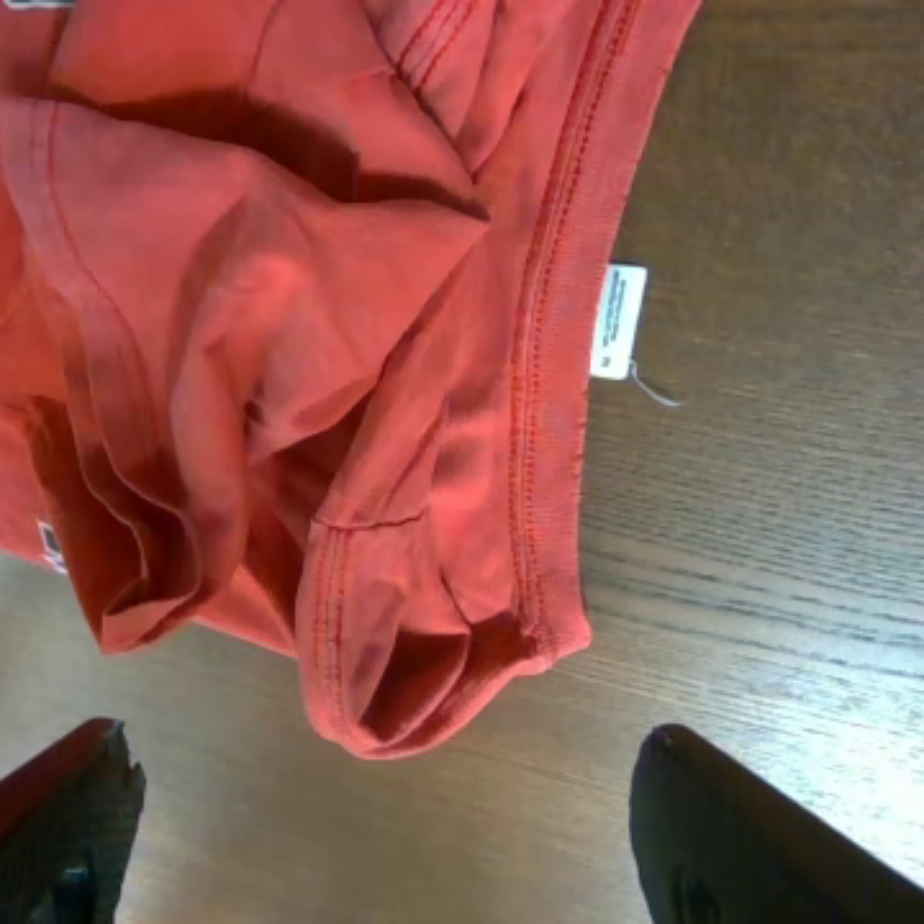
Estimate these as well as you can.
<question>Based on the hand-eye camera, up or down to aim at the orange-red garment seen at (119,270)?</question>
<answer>up</answer>
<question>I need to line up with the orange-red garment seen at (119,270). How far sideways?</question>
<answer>0.078m left</answer>
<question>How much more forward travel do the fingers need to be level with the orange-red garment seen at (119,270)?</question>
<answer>0.171m</answer>
